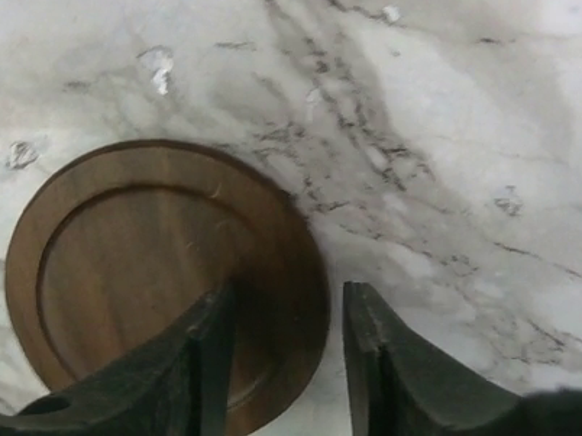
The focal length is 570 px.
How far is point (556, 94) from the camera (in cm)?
14.2
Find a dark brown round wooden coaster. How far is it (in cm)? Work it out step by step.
Position in the image: (141, 226)
Edges: (14, 234), (327, 325)
Size in pixels = √((327 − 14)² + (325 − 234)²) = 326 px
Physical size ≈ 8.8 cm
Depth = focal length × physical size / size in pixels = 570 × 8.8 / 326 = 15.4 cm
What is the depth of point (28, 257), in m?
0.154
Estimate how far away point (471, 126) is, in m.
0.145
